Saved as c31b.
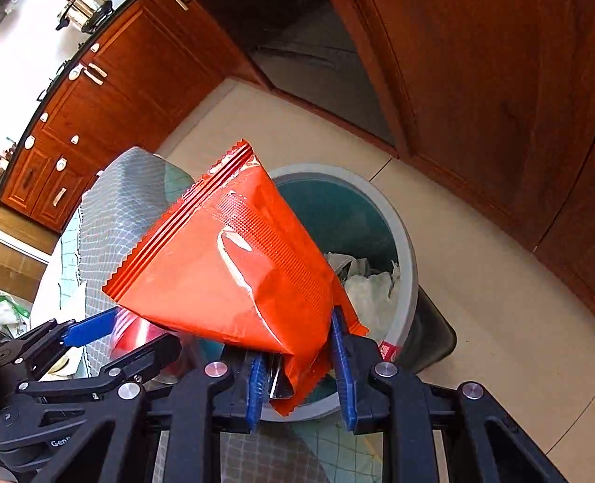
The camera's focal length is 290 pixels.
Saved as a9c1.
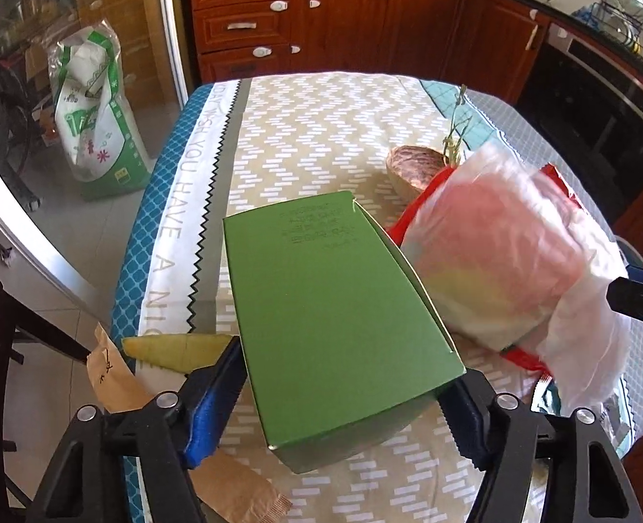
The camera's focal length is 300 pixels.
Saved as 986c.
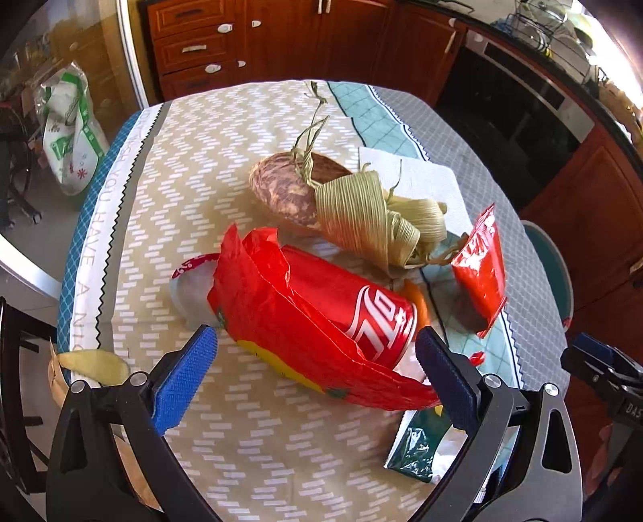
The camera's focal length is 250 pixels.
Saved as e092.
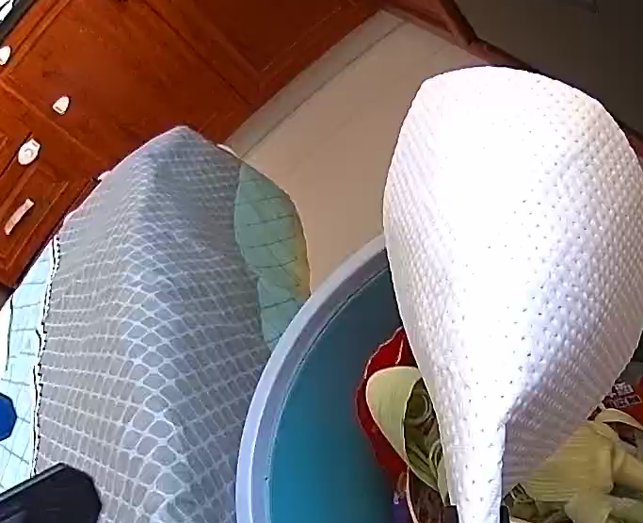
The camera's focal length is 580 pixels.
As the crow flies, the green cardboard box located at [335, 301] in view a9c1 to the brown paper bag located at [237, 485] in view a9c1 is 135 mm.
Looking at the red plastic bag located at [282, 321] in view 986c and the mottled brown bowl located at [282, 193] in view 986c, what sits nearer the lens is the red plastic bag.
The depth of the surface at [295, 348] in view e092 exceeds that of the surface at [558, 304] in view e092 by 206 mm.
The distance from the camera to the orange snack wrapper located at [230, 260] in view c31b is 93 mm.
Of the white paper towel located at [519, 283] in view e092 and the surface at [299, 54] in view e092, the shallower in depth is the white paper towel located at [519, 283] in view e092.
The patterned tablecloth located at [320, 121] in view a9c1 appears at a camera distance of 328 mm.
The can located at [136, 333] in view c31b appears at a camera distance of 143 mm.
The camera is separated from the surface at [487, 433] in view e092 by 93 mm.
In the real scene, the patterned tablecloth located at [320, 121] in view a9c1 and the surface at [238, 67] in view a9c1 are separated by 1116 mm, point to point.
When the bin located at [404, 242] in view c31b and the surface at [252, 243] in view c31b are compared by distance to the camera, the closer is the surface at [252, 243] in view c31b.
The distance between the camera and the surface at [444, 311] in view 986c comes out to 192 mm.
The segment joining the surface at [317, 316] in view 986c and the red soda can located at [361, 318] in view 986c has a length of 27 mm.
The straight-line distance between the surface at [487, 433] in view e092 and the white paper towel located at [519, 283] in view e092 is 29 mm.
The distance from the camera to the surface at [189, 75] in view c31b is 1175 mm.
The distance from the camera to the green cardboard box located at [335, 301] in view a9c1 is 96 mm.
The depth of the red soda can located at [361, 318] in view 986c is 126 mm.
